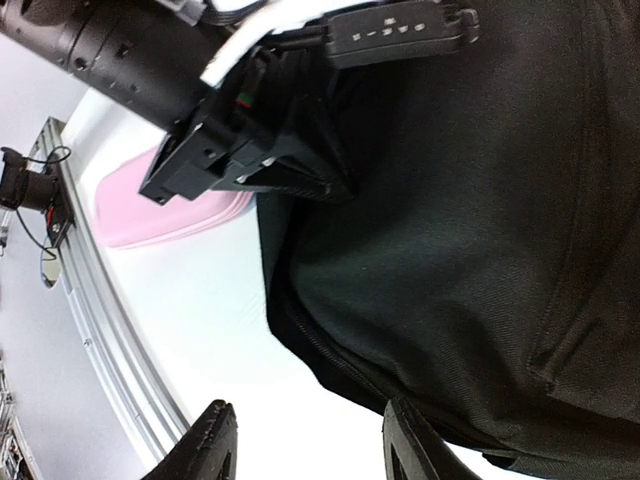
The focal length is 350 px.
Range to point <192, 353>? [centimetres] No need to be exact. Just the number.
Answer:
32
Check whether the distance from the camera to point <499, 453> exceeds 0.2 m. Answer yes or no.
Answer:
No
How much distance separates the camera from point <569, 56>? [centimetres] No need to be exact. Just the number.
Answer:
12
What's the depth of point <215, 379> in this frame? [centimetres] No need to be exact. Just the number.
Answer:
30
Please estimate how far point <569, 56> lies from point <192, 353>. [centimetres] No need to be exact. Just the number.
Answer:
37
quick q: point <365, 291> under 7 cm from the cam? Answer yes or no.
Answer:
No
